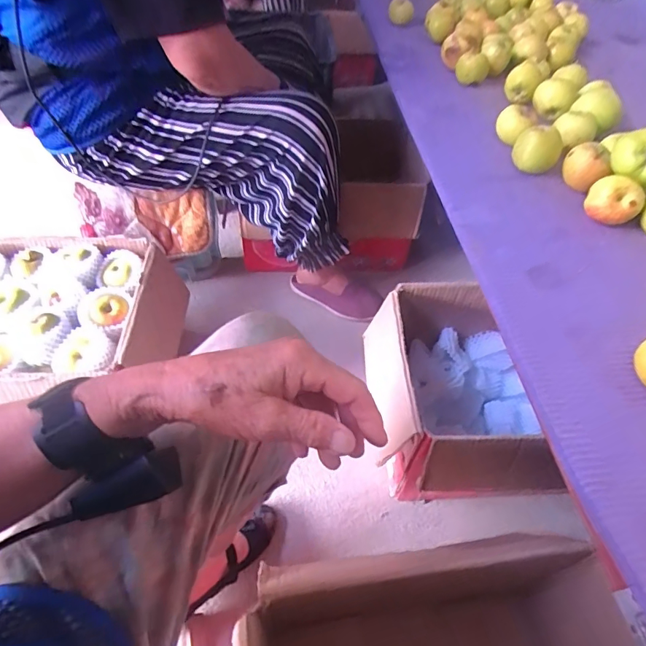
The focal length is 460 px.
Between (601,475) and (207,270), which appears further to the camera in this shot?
(207,270)

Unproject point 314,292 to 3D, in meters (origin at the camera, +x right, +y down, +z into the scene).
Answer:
(-0.019, -0.068, 1.024)

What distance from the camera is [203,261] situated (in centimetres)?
106.6

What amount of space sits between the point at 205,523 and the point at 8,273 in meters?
0.596

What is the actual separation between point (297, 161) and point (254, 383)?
561 millimetres

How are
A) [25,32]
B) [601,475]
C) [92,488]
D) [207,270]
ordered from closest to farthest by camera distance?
[92,488] < [601,475] < [25,32] < [207,270]

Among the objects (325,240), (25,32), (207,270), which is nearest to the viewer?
(25,32)

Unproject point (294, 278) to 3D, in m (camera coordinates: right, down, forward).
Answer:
(-0.064, -0.099, 1.014)

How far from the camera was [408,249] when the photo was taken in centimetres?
104.3

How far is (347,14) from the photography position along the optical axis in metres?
1.383

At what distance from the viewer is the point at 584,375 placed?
0.453 metres

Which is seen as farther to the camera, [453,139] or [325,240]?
[325,240]

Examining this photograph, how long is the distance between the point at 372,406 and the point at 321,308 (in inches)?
29.26

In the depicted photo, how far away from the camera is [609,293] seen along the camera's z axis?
1.703 ft

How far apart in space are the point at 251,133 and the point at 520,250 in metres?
0.431

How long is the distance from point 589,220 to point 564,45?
49.3 centimetres

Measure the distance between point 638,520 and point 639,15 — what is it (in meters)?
1.275

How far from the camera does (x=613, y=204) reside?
57.0 centimetres

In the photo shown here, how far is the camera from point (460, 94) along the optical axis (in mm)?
799

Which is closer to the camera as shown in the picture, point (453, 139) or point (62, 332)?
point (62, 332)

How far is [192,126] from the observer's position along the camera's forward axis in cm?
72.1

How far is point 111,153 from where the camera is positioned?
754mm

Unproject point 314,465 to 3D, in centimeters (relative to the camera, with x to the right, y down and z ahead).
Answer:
(-1.5, 24.8, 79.7)
